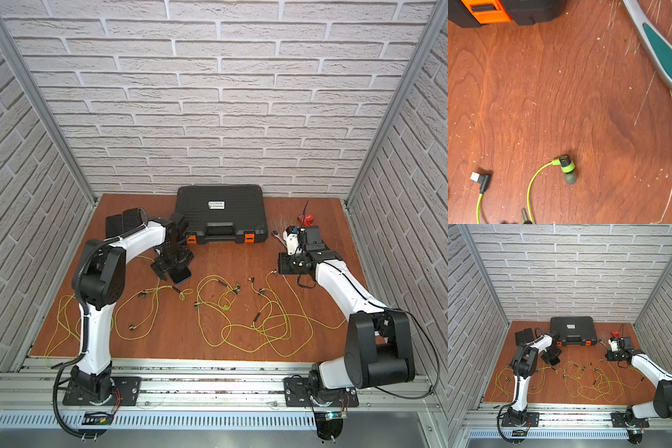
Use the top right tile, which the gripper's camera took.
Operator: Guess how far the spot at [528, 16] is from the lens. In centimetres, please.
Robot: About 20 cm.
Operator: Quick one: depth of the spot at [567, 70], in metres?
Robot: About 0.21 m.
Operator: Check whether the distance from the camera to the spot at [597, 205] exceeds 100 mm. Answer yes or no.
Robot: Yes.
